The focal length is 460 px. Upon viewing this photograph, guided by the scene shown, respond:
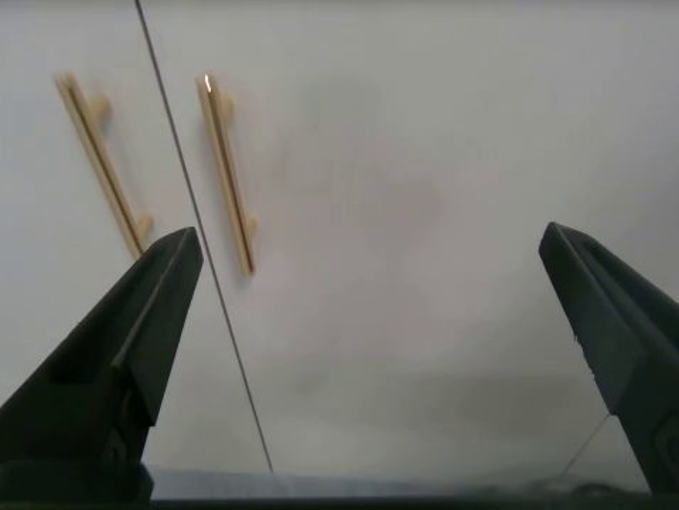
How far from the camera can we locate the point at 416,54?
0.810 ft

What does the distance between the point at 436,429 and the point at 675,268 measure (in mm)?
325

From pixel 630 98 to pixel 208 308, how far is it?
0.35 meters

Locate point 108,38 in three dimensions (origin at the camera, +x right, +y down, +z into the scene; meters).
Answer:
(-0.125, -0.116, 0.247)

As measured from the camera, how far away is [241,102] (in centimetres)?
27.0

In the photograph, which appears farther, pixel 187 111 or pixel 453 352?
pixel 453 352

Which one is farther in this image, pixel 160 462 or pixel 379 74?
pixel 160 462

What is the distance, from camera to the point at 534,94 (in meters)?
0.26

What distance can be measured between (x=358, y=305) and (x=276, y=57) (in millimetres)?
218

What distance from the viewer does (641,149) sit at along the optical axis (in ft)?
0.93

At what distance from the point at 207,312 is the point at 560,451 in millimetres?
486

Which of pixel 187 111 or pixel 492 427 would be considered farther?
pixel 492 427

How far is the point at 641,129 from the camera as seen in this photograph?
0.27 metres

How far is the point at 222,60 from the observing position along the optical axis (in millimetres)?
252

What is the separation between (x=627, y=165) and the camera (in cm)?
29.1

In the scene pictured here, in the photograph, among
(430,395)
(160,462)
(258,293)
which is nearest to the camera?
(258,293)

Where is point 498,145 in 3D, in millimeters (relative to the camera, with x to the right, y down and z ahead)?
(98, -68, 284)

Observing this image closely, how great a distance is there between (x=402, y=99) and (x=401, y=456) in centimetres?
51.1

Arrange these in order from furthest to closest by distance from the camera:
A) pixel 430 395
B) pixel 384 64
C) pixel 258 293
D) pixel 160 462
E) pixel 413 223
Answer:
pixel 160 462
pixel 430 395
pixel 258 293
pixel 413 223
pixel 384 64

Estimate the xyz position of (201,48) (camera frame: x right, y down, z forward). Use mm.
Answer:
(-74, -111, 248)

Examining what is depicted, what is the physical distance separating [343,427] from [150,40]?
472 mm

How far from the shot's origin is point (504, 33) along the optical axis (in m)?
0.24

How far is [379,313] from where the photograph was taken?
0.41 metres
